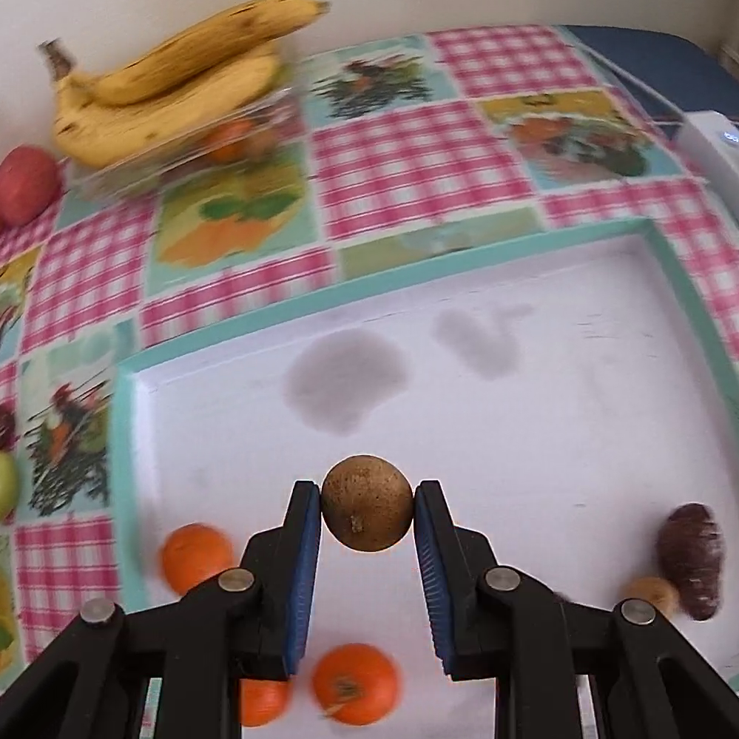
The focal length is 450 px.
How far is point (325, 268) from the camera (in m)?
0.243
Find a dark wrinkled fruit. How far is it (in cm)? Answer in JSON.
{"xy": [692, 558], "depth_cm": 13.5}
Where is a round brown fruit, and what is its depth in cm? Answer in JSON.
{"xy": [366, 512], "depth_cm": 11.4}
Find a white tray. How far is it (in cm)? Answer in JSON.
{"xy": [586, 388], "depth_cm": 19.7}
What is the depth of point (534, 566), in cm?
17.4
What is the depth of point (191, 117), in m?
0.247
